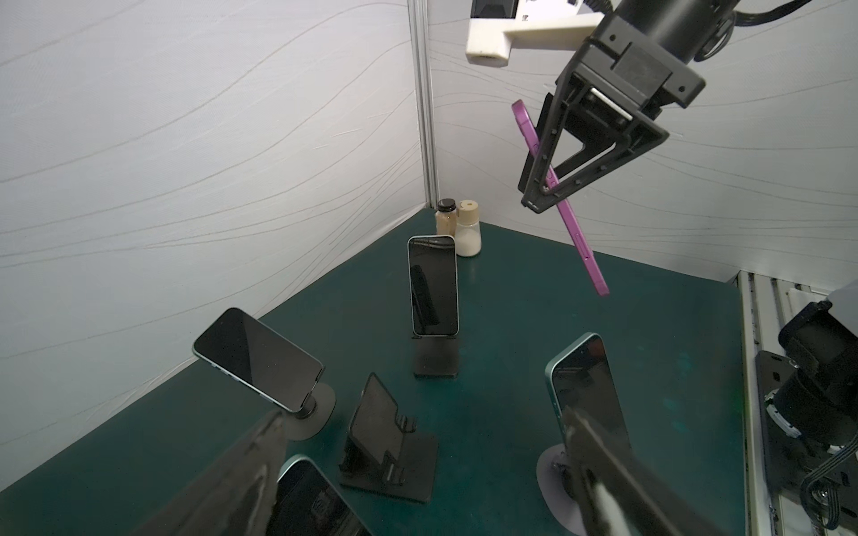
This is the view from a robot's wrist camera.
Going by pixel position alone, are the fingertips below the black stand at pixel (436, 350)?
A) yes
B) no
A
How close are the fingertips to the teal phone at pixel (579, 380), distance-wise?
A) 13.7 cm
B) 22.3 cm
B
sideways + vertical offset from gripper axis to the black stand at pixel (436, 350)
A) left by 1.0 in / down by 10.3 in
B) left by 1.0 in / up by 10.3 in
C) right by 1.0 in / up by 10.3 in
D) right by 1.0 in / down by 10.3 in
D
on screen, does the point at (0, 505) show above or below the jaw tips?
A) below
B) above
A
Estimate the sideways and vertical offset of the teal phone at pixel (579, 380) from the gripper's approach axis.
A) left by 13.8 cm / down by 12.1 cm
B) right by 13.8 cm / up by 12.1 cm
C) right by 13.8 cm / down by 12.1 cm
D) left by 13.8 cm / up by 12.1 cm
C
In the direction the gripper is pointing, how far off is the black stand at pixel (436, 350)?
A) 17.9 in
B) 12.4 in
B
